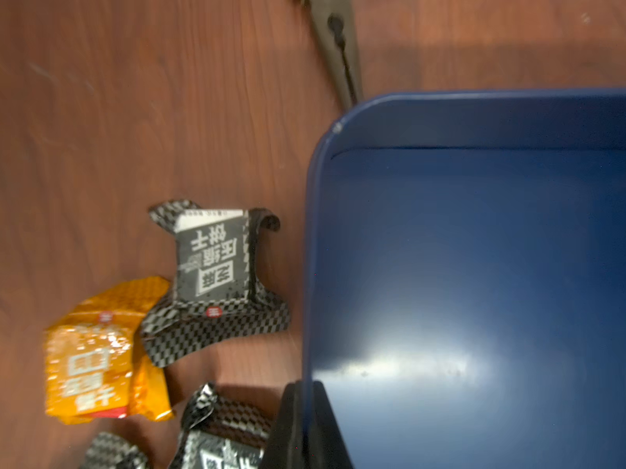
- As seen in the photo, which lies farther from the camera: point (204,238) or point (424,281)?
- point (424,281)
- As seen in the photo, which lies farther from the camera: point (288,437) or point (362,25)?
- point (362,25)
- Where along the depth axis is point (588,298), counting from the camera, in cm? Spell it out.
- fifteen centimetres
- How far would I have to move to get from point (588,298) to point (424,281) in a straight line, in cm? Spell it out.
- nine centimetres
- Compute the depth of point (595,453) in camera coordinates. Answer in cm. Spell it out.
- fifteen centimetres
